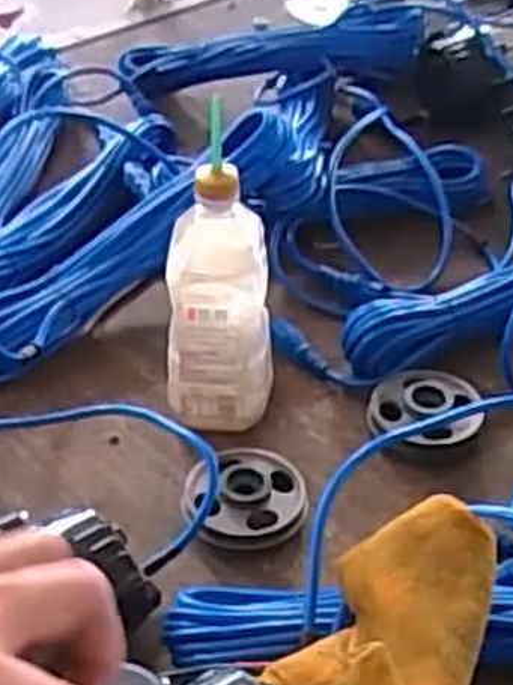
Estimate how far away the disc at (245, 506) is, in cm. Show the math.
Endpoints: (181, 501), (309, 501)
True size ≈ 9.6 cm
Size in pixels = 309 − 181 = 128 px
Focal length ≈ 1050 px
Distance = focal length × true size ÷ size in pixels = 1050 × 9.6 ÷ 128 = 78.8 cm
